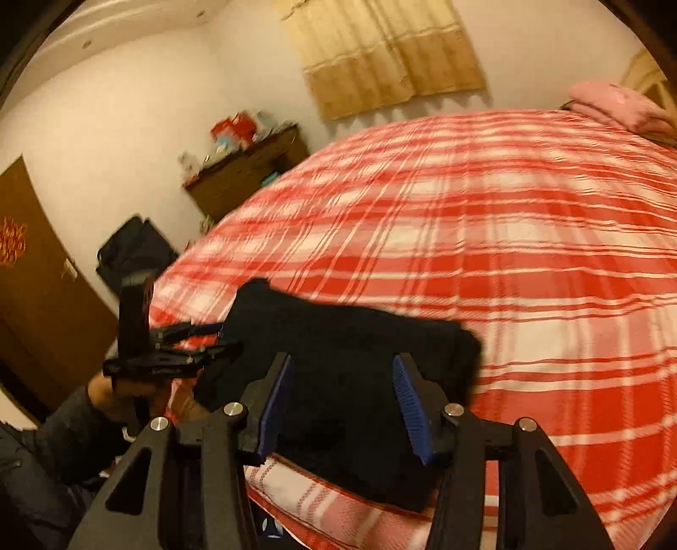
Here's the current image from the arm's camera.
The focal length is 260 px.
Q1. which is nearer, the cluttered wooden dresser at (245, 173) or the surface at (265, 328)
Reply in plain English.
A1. Of the cluttered wooden dresser at (245, 173) and the surface at (265, 328), the lower depth value goes to the surface at (265, 328).

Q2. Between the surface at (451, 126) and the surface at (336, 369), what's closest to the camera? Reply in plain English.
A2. In the comparison between the surface at (451, 126) and the surface at (336, 369), the closer to the camera is the surface at (336, 369).

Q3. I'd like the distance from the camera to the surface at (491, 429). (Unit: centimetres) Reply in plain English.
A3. In this image, the depth of the surface at (491, 429) is roughly 6.6 cm.

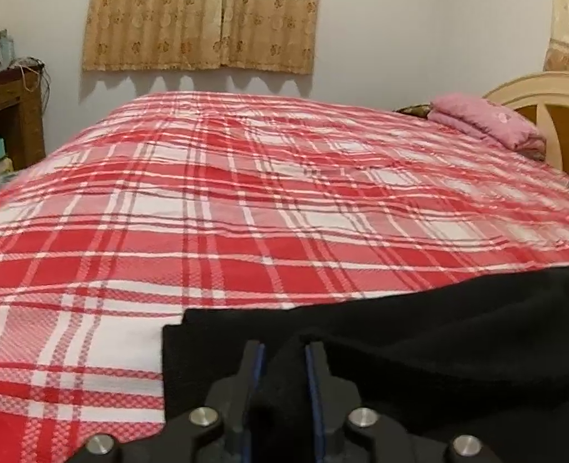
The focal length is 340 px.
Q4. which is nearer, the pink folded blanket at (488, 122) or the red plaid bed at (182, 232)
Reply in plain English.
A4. Of the pink folded blanket at (488, 122) and the red plaid bed at (182, 232), the lower depth value goes to the red plaid bed.

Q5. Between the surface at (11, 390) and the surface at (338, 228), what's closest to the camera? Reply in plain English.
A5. In the comparison between the surface at (11, 390) and the surface at (338, 228), the closer to the camera is the surface at (11, 390).

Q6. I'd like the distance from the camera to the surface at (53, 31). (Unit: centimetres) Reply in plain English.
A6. In this image, the depth of the surface at (53, 31) is roughly 159.0 cm.

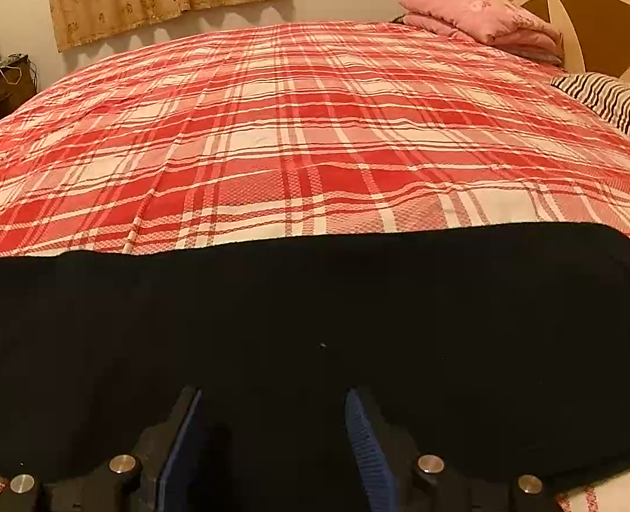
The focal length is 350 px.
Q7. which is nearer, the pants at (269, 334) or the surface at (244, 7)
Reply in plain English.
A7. Of the pants at (269, 334) and the surface at (244, 7), the lower depth value goes to the pants at (269, 334).

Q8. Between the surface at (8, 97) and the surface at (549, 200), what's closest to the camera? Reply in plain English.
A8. In the comparison between the surface at (8, 97) and the surface at (549, 200), the closer to the camera is the surface at (549, 200).

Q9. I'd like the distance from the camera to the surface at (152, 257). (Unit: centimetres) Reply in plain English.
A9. In this image, the depth of the surface at (152, 257) is roughly 18.5 cm.

